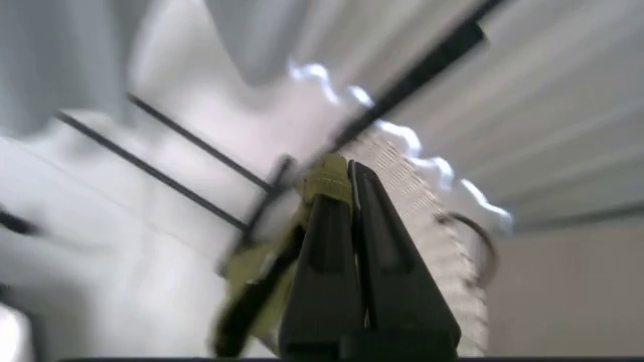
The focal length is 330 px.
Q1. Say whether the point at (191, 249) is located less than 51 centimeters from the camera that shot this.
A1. no

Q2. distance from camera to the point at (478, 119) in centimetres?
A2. 110.3 centimeters

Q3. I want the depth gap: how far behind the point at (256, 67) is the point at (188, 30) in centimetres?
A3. 43.0 centimeters

